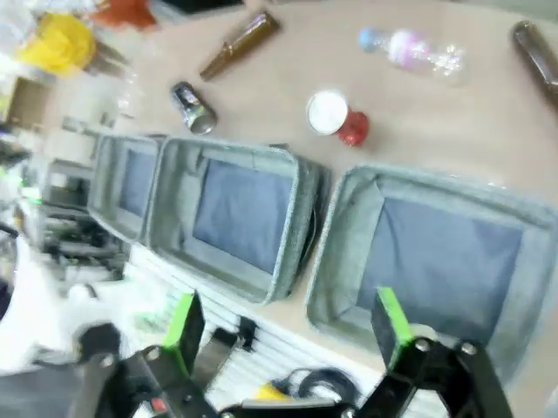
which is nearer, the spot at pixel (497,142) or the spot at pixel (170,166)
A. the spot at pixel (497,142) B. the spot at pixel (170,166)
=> A
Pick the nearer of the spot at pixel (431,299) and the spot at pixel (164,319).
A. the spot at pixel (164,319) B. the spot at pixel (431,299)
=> B
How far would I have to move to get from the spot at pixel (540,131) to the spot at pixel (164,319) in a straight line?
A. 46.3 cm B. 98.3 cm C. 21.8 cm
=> B
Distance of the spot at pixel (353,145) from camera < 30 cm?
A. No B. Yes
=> A
